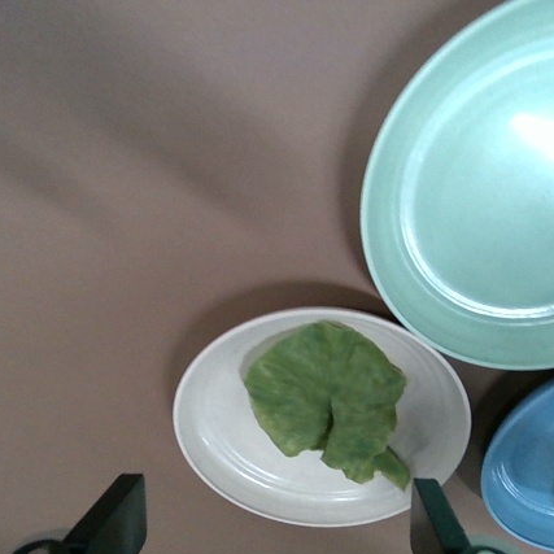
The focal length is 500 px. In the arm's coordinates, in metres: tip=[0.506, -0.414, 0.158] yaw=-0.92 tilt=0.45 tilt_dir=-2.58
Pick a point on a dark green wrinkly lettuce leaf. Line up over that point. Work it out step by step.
Dark green wrinkly lettuce leaf: pixel (327, 400)
Where the gripper would land: (302, 284)
Offset right in the image ~ 0.015 m
Offset up in the image ~ -0.074 m
Image right, in the arm's axes = (cos(yaw), sin(yaw)) = (cos(-0.92), sin(-0.92)) = (0.606, -0.796)
Image up, in the arm's axes = (-sin(yaw), cos(yaw)) = (0.796, 0.606)
Move = offset right * image right + offset up * image up = 0.015 * (0.606, -0.796) + (-0.074) * (0.796, 0.606) = (-0.050, -0.057) m
Target = tip + move = (0.506, -0.414) + (-0.050, -0.057) = (0.456, -0.471) m
Length of the move = sqrt((-0.050)**2 + (-0.057)**2) = 0.076 m
Already lined up (within 0.02 m)? 0.076 >= 0.02, so no
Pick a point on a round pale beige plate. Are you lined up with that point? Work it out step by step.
Round pale beige plate: pixel (214, 441)
Where the gripper would land: (302, 284)
Offset right in the image ~ -0.066 m
Offset up in the image ~ -0.120 m
Image right, in the arm's axes = (cos(yaw), sin(yaw)) = (cos(-0.92), sin(-0.92)) = (0.606, -0.796)
Image up, in the arm's axes = (-sin(yaw), cos(yaw)) = (0.796, 0.606)
Move = offset right * image right + offset up * image up = -0.066 * (0.606, -0.796) + (-0.120) * (0.796, 0.606) = (-0.136, -0.020) m
Target = tip + move = (0.506, -0.414) + (-0.136, -0.020) = (0.370, -0.434) m
Length of the move = sqrt((-0.136)**2 + (-0.020)**2) = 0.137 m
Lined up (within 0.02 m)? 0.137 >= 0.02, so no
